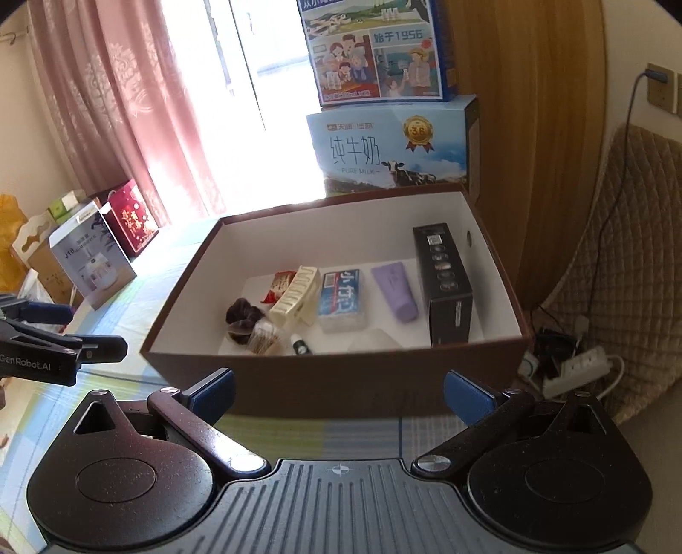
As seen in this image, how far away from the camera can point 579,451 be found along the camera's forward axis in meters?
0.050

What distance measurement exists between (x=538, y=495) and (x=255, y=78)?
70.06 inches

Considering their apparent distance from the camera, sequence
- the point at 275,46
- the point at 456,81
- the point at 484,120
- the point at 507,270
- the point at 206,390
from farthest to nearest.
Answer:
the point at 275,46
the point at 507,270
the point at 484,120
the point at 456,81
the point at 206,390

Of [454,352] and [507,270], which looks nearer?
[454,352]

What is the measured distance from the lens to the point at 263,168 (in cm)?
165.4

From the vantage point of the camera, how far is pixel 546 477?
1.77 inches

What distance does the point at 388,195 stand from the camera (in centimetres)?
39.0

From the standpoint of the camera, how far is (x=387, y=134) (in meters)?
0.443

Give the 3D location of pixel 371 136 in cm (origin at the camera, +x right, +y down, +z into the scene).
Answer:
(4.9, -25.1, 45.8)

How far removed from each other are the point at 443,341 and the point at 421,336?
0.033 m

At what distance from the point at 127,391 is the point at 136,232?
445 mm

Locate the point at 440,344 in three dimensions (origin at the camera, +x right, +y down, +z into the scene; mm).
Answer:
(111, 54, 337)

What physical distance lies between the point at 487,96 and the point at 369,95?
0.846 feet

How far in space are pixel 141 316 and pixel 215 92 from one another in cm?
132.2

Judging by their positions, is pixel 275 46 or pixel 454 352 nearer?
pixel 454 352

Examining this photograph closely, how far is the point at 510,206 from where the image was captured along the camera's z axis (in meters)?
0.661

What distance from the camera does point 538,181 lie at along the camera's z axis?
0.596 m

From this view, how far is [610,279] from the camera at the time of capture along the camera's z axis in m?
0.494

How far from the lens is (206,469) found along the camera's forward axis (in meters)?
0.052

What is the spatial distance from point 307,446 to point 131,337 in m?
0.381

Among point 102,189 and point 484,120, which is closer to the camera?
point 484,120

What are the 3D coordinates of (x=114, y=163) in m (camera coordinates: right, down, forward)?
(-1.299, -0.757, 1.381)

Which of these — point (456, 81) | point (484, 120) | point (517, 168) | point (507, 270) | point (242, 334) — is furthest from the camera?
point (507, 270)
